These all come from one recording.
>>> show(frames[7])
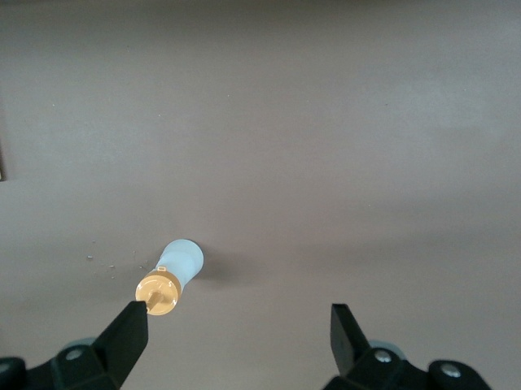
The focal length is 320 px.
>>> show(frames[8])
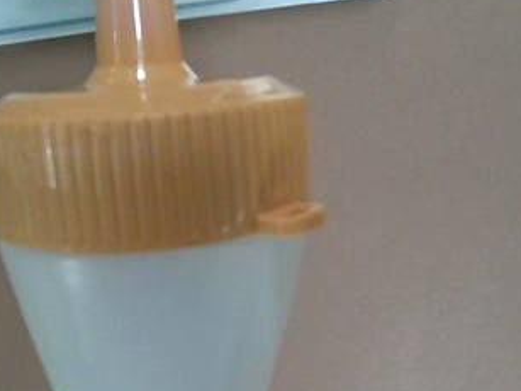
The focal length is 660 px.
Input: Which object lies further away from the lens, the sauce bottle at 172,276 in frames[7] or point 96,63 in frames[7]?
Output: point 96,63 in frames[7]
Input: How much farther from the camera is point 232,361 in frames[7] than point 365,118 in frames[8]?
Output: 26.2 cm
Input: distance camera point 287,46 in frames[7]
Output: approx. 50.9 cm
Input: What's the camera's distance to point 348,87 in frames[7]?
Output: approx. 51.7 cm
